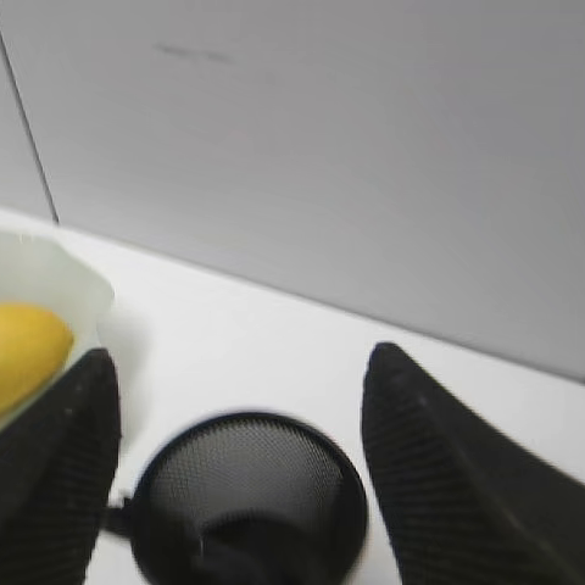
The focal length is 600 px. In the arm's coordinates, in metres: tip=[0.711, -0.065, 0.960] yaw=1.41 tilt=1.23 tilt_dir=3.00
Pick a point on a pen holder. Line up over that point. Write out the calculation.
Pen holder: pixel (248, 494)
Going straight down, the gripper lands: below the picture
Gap right in the picture ≈ -0.005 m
Gap up in the picture ≈ 0.035 m
Picture right, in the arm's axes = (cos(yaw), sin(yaw)) = (cos(1.41), sin(1.41)) = (0.160, 0.987)
Picture up, in the arm's axes = (-sin(yaw), cos(yaw)) = (-0.987, 0.160)
Move = gap right × picture right + gap up × picture up = -0.005 × (0.160, 0.987) + 0.035 × (-0.987, 0.160) = (-0.035, 0.001) m
New position = tip + move = (0.711, -0.065) + (-0.035, 0.001) = (0.676, -0.064) m
Length of the move = √((-0.035)² + 0.001²) = 0.035 m
Lined up before the move (within 0.02 m)? 0.035 ≥ 0.02, so no
